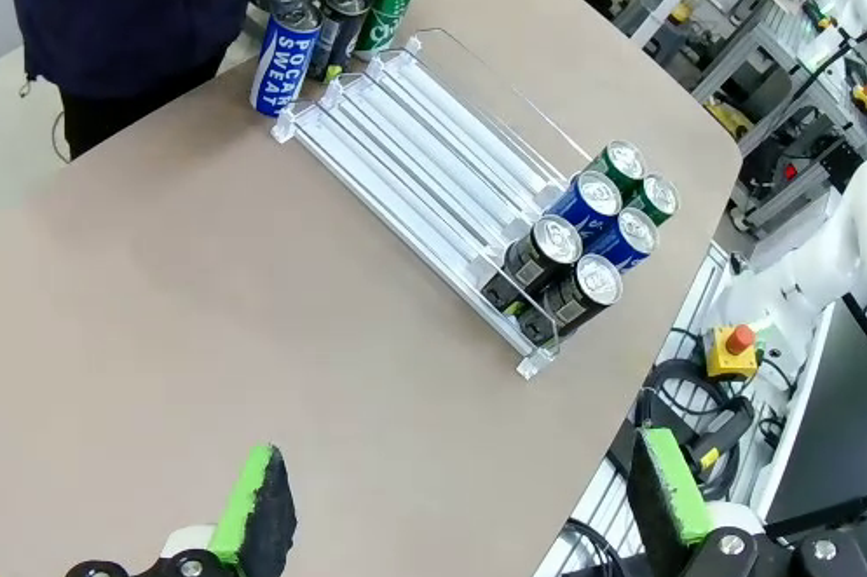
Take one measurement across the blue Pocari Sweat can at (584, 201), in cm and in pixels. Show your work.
Real span ≈ 5.3 cm
Edge pixels: (569, 188), (609, 223)
Apparent span = √((609 − 569)² + (223 − 188)²) = 53 px
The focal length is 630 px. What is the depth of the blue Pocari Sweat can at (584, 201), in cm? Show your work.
Distance = focal length × real span / apparent span = 630 × 5.3 / 53 = 63.0 cm
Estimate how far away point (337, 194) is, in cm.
65.6
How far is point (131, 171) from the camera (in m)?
0.580
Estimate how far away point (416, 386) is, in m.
0.591
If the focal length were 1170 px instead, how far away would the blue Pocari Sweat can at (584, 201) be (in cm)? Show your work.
Distance = focal length × real span / apparent span = 1170 × 5.3 / 53 = 117.0 cm
